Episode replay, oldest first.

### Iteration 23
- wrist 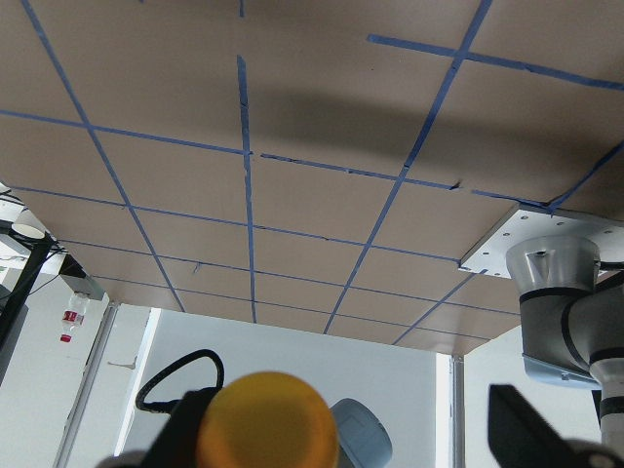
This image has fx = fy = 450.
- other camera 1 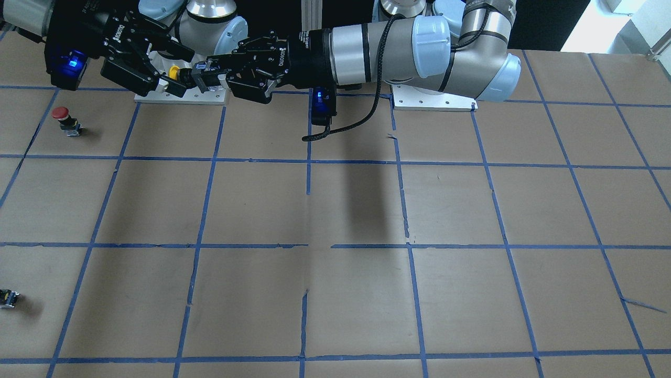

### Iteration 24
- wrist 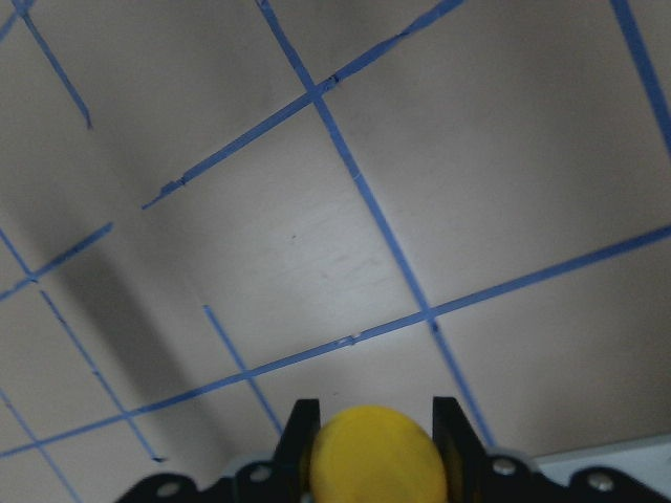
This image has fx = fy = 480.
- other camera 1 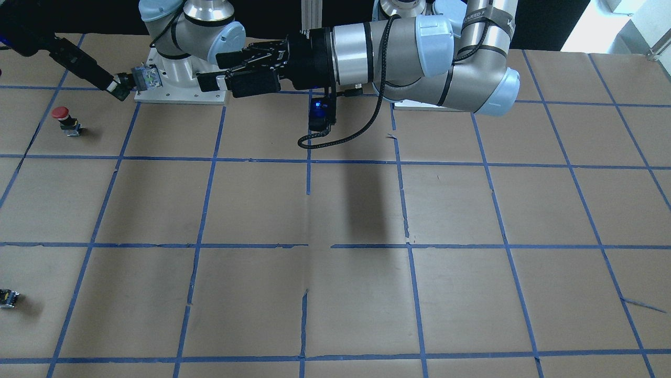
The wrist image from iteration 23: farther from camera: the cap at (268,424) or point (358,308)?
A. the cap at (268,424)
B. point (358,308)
B
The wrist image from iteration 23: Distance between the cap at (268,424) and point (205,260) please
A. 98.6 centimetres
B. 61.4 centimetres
A
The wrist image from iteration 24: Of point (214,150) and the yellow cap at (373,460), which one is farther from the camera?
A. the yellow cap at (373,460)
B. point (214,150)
B
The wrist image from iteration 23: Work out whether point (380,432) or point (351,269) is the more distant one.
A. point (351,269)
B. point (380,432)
A
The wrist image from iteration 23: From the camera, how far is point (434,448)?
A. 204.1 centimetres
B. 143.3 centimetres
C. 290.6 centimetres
A
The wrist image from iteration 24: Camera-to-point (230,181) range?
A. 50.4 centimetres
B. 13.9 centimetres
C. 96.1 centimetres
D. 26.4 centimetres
A
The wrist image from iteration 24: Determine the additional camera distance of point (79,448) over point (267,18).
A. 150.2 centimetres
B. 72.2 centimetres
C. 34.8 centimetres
C
